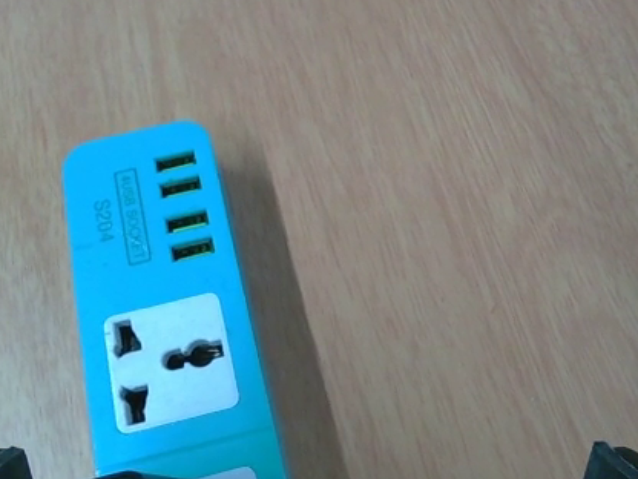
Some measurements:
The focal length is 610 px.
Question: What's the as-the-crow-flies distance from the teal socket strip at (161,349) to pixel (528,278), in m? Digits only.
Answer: 0.124

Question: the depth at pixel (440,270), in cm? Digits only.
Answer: 20.9

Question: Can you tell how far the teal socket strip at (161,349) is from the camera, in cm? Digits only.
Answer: 16.7

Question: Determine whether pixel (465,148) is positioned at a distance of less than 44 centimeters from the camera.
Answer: yes

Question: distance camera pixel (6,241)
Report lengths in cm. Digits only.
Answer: 21.4

